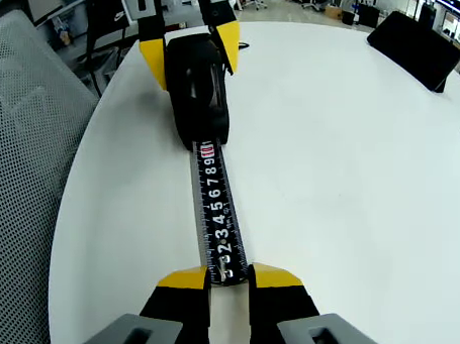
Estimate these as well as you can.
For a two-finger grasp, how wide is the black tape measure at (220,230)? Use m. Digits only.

0.022

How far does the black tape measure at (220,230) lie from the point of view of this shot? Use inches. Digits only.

5.0

